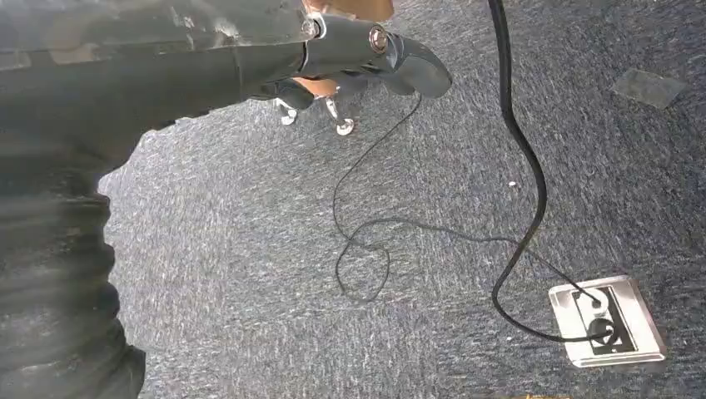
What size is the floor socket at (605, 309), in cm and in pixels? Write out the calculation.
Actual span ≈ 11.7 cm
Endpoints: (600, 279), (614, 364)
Apparent span = sqrt((614 - 600)^2 + (364 - 279)^2) = 86 px
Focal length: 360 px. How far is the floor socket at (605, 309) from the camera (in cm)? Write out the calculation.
Distance = focal length * actual span / apparent span = 360 * 11.7 / 86 = 49.0 cm
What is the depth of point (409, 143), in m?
0.812
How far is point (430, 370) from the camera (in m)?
0.602
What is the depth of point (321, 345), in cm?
71.5
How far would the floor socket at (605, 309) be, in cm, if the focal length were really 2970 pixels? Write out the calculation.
Distance = focal length * actual span / apparent span = 2970 * 11.7 / 86 = 404.1 cm
